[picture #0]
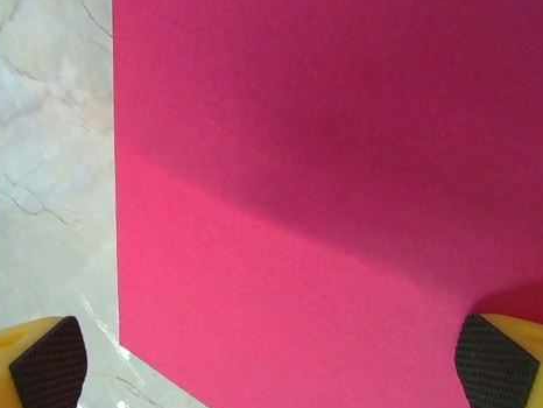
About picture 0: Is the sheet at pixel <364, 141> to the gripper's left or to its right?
right

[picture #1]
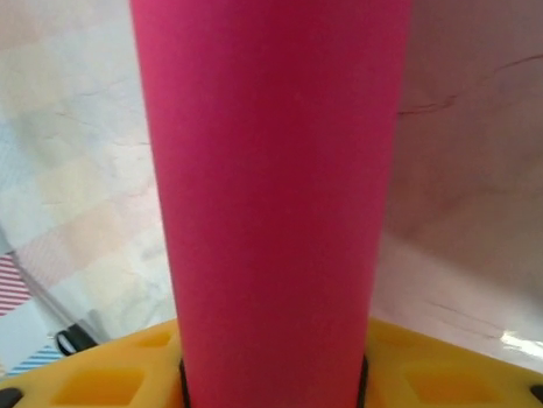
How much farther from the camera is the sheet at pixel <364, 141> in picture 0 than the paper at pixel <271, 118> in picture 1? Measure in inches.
2 inches

